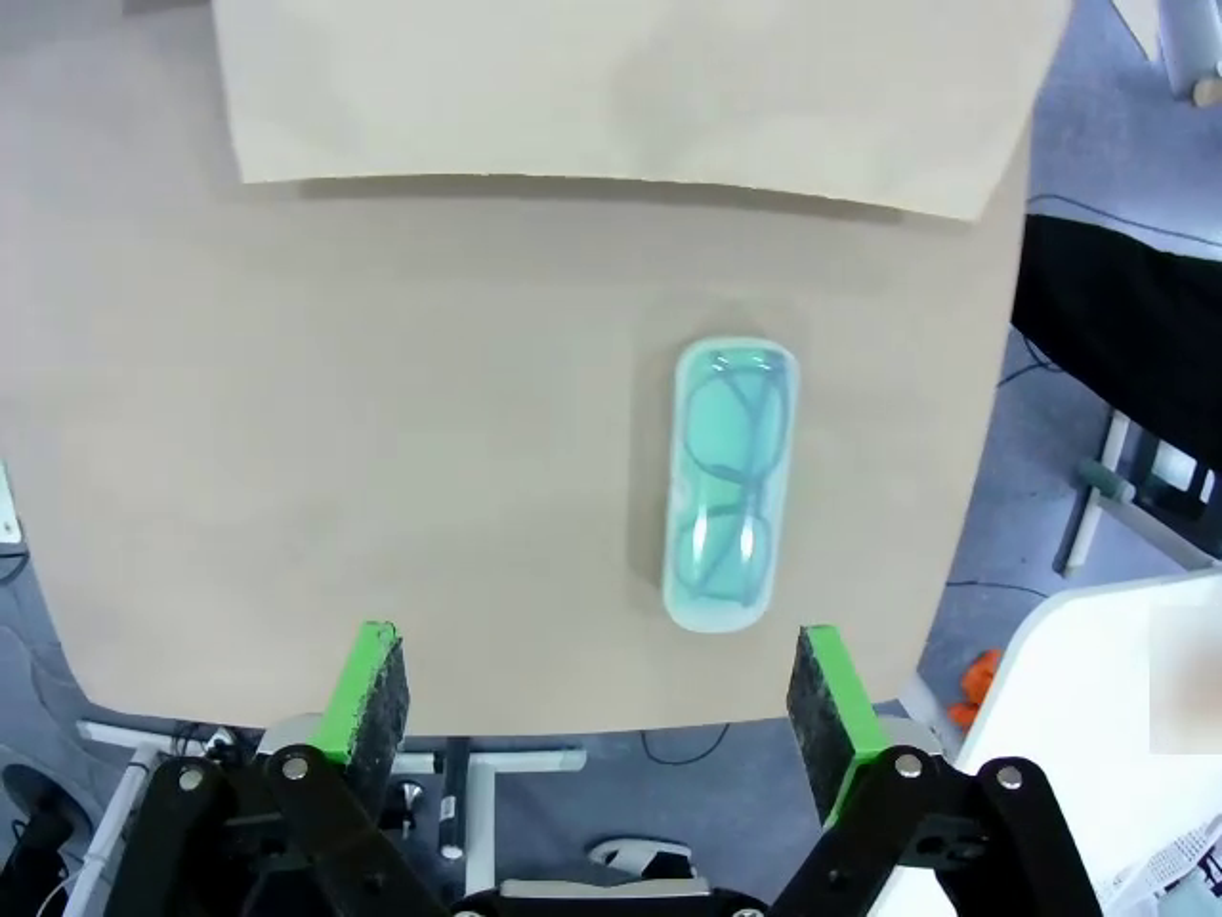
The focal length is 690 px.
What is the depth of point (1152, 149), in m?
1.17
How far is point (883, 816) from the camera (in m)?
0.08
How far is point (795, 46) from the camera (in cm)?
22.2
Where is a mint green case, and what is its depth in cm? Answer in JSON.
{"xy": [736, 383], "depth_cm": 32.5}
